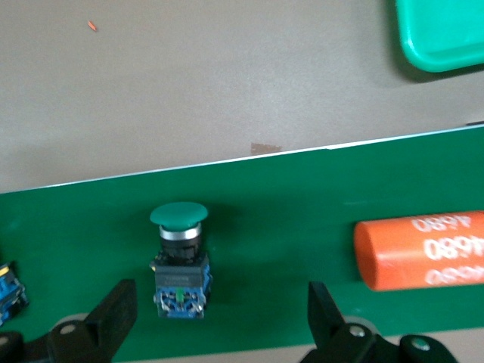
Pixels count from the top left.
Q1. If I'm looking through this camera, how far away is the orange cylinder? [millimetres] Format: JSON
A1. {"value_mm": 184}

Q2. Give the true size of the green-capped button @ (180, 215) along its longest axis. [millimetres] Format: JSON
A2. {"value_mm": 40}

Q3. How much distance lies between the orange cylinder @ (435, 249) and the green tray @ (441, 30), point to point? [millimetres] Format: JSON
A3. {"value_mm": 201}

Q4. Tell me how far into the scene the green tray @ (441, 30) sits, measured from the camera. [millimetres] Format: JSON
A4. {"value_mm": 259}

